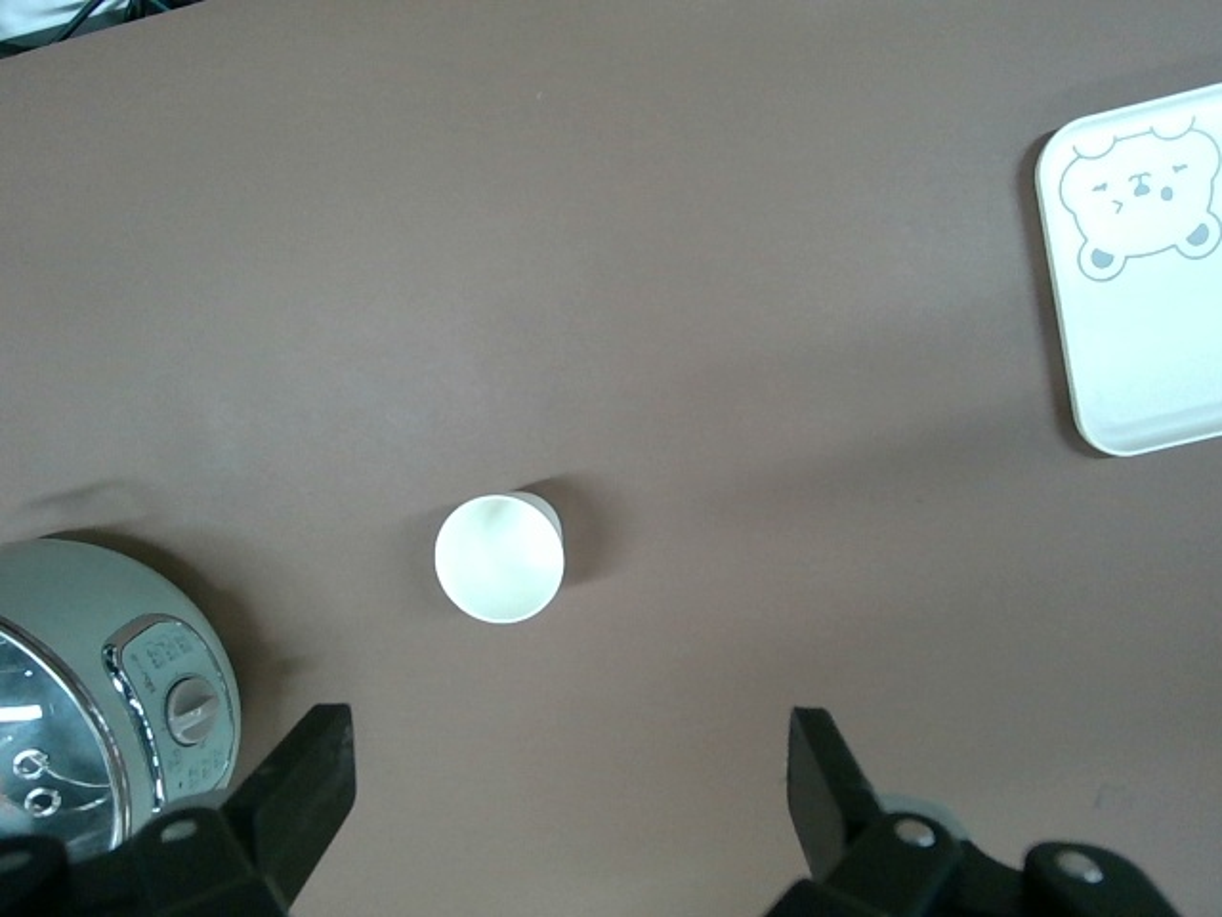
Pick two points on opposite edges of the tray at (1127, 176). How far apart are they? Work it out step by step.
Actual size: about 22.4 cm
Edges: (1129, 107), (1129, 453)
Size in pixels = 453 - 107 = 346 px
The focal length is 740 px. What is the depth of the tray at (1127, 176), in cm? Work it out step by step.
Distance = focal length * actual size / size in pixels = 740 * 22.4 / 346 = 47.9 cm
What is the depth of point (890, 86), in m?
0.479
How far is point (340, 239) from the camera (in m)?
0.499
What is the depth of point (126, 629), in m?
0.441
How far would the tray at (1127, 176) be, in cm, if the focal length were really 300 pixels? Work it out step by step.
Distance = focal length * actual size / size in pixels = 300 * 22.4 / 346 = 19.4 cm
